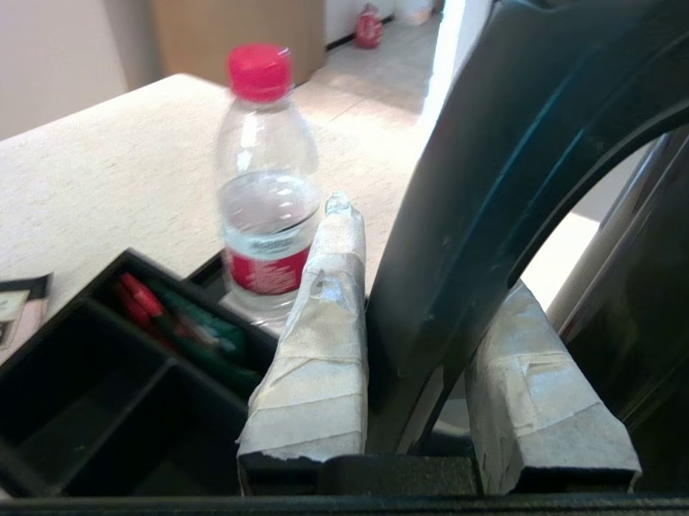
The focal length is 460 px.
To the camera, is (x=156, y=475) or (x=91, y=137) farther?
(x=91, y=137)

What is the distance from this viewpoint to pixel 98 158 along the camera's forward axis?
21.11 inches

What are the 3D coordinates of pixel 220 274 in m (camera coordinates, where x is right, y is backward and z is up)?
(-0.106, -0.406, -0.014)

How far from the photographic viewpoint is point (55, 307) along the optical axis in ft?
1.247

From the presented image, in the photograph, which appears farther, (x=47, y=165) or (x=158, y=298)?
(x=47, y=165)

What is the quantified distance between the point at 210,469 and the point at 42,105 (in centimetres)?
145.7

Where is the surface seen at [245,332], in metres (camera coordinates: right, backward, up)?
(-0.062, -0.295, -0.047)

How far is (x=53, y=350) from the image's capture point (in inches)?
11.51

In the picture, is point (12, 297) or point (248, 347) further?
point (12, 297)

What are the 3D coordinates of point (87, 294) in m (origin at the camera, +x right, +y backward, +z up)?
(-0.162, -0.299, -0.023)

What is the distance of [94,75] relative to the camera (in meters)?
1.495

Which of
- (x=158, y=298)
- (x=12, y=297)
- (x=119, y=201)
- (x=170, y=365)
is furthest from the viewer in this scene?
(x=119, y=201)

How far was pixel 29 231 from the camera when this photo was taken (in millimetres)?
444

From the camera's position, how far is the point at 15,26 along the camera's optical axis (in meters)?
1.279

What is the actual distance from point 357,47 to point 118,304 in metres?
3.186

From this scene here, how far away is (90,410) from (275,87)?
0.247 meters

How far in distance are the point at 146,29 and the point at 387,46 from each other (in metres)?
1.891

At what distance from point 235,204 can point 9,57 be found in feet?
4.627

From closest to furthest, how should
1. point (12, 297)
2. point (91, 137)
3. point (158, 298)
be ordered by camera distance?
point (158, 298)
point (12, 297)
point (91, 137)

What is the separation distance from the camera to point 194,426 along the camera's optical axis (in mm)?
311

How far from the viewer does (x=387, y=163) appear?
0.563 m

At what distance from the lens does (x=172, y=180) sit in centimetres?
51.0

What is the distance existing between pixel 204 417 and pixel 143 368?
0.053 meters
